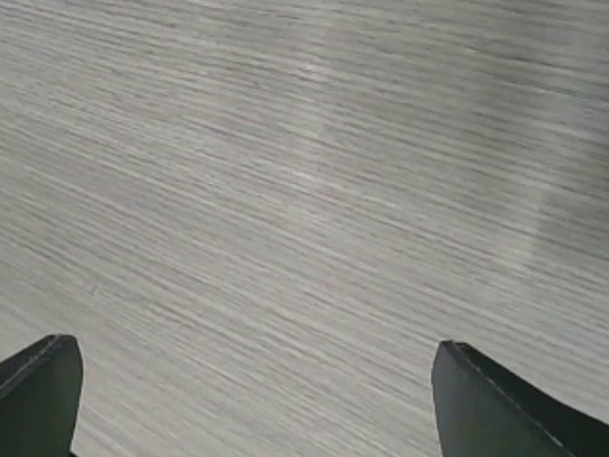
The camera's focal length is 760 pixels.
Tell me if the spot at pixel x=528, y=262 is beyond 7.3 centimetres from the camera.
1) No
2) Yes
2)
How far is the spot at pixel x=294, y=287 from me, looking through this camera?
1) 23 centimetres
2) 37 centimetres
3) 62 centimetres
4) 102 centimetres
1)
is the spot at pixel x=447, y=148 further away than 40 centimetres from cam
1) Yes
2) No
2)
camera to the spot at pixel x=379, y=239 distance pls
1) 12 centimetres
2) 20 centimetres
2)
For this image, is the spot at pixel x=451, y=378 less than 9 centimetres away from the camera?
1) No
2) Yes
1)
So how far away from us is the spot at pixel x=68, y=285 in this picture?
1) 30 centimetres
2) 18 centimetres
1)
Depth of the spot at pixel x=107, y=339 from the viewer?
1) 149 centimetres
2) 51 centimetres
3) 87 centimetres
4) 30 centimetres
4)
